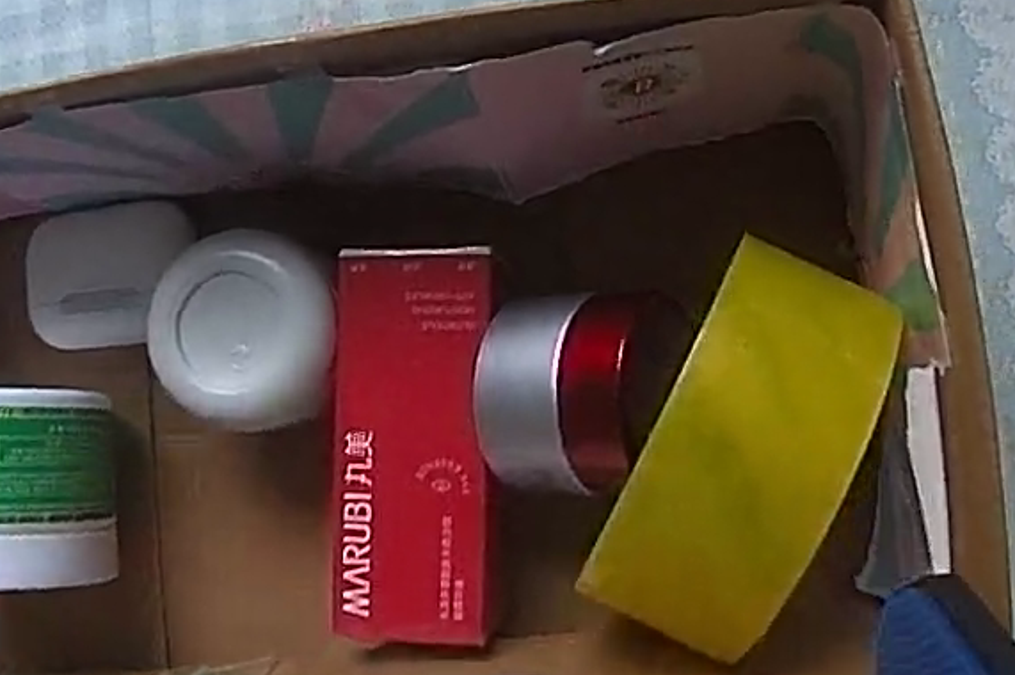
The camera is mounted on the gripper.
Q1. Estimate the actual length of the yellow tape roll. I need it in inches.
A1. 3.4 inches

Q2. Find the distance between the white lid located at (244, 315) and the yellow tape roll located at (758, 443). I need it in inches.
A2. 5.5 inches

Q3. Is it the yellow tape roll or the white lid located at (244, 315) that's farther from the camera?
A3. The white lid

